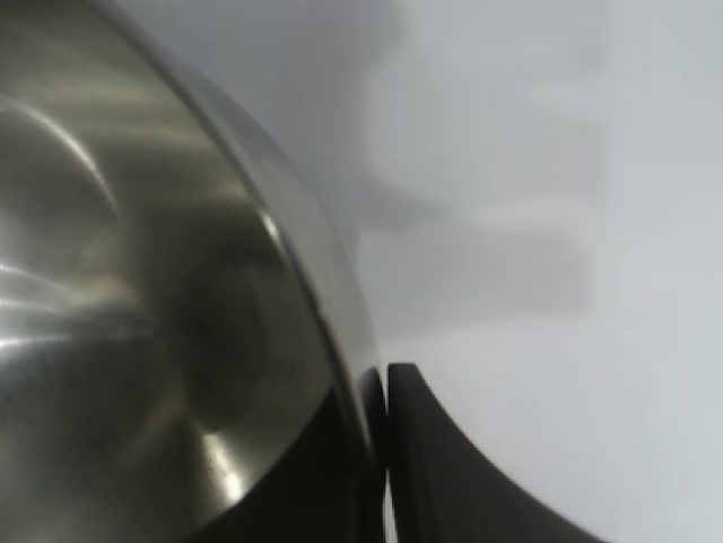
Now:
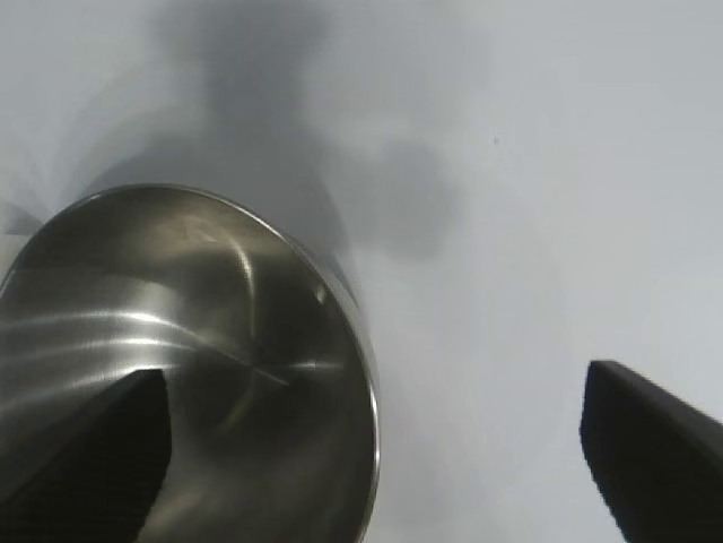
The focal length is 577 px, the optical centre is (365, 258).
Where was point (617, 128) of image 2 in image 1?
out of view
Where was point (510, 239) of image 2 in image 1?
[650, 81]
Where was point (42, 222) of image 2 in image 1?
out of view
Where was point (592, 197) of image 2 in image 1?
out of view
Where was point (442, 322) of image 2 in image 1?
[516, 239]
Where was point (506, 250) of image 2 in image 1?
[643, 103]
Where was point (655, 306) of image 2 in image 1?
out of view
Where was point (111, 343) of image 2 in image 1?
out of view
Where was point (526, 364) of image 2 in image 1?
[673, 312]
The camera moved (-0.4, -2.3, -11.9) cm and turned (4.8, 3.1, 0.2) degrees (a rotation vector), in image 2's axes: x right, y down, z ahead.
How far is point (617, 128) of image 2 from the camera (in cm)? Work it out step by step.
Match in image 1: out of view, so can't triangulate
Estimated depth ≈ 26.4 cm
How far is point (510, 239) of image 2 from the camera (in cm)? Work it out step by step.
Match in image 1: (650, 81)
Lens distortion: small
With the camera's turn undone = (650, 81) rotated by (-4.8, -3.1, -0.2) degrees = (606, 135)
Shift in y = 135 - 239 = -104 px
Pixels from centre = 135 - 258 = -123 px
Depth = (focal length * move down - pixels from centre * move ahead) / shift = (577 * (-2.3) - (-123) * (-11.9)) / (-104) = (-1327.1 - 1463.7) / (-104) = -2790.8 / (-104) = 26.8 cm
